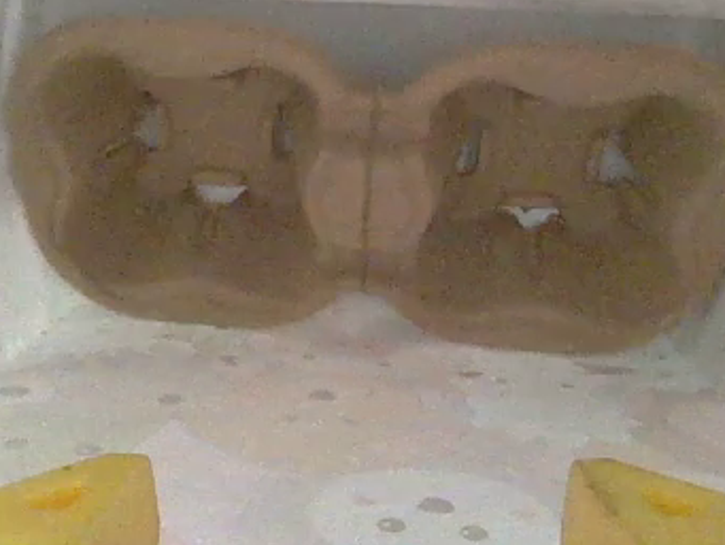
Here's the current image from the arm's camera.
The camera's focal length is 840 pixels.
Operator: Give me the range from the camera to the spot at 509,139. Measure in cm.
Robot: 28.8
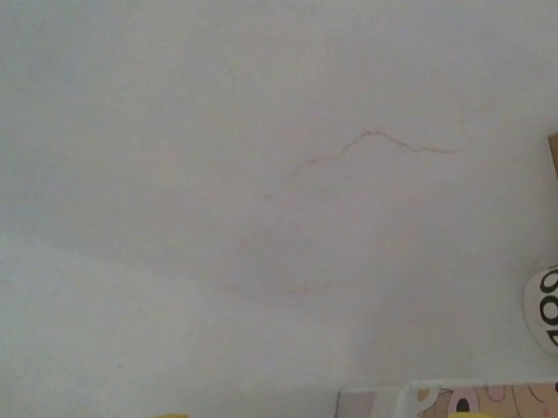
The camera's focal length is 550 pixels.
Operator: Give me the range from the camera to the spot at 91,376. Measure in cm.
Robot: 22.9
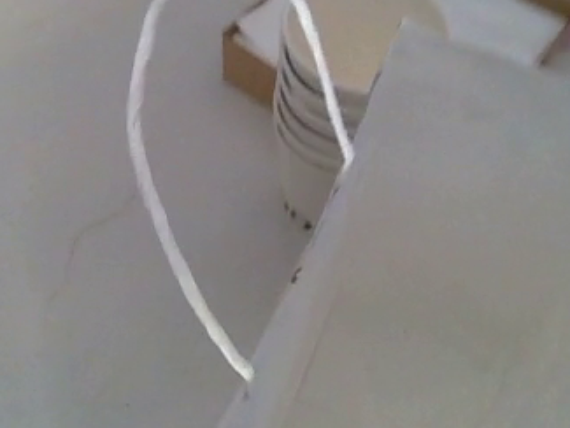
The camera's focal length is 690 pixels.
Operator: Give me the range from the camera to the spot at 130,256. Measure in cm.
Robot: 49.3
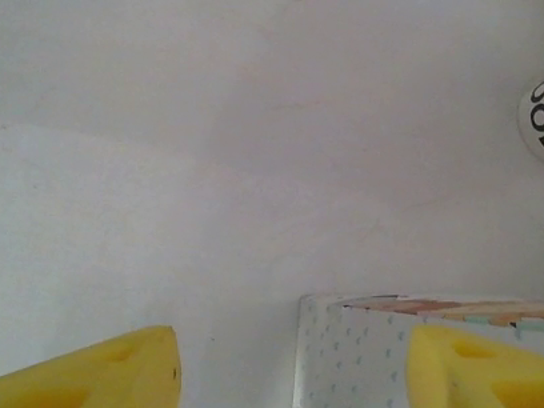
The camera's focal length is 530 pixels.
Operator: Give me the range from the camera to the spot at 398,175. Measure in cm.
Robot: 33.3
